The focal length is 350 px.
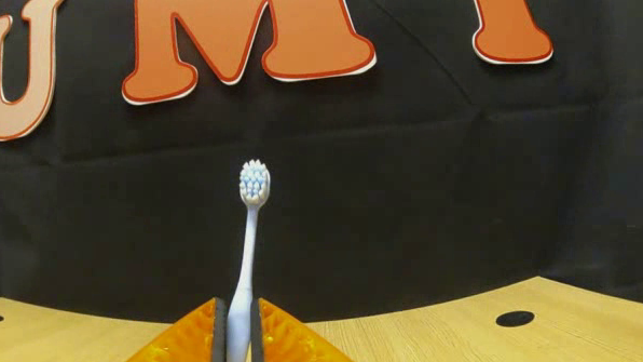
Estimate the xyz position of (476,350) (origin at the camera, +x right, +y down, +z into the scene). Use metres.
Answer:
(0.203, 0.228, 0.341)

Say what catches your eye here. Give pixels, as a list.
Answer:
- toothbrush [247, 244]

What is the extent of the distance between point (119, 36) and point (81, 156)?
234mm

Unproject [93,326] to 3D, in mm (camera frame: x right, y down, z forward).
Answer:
(-370, 303, 453)

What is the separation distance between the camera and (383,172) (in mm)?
483

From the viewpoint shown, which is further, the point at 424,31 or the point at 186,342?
the point at 424,31

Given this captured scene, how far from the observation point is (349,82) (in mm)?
458

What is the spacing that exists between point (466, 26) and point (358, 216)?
1.189ft

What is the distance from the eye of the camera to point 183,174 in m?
0.472

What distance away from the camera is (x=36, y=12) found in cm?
40.4

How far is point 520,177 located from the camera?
0.493 m

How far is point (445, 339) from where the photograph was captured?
15.44 inches

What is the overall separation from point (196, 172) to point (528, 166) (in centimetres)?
52.1

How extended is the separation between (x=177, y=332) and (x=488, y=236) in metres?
0.515

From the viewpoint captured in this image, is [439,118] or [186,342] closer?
[186,342]

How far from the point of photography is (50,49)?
420 mm

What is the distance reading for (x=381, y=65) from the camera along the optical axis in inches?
17.90
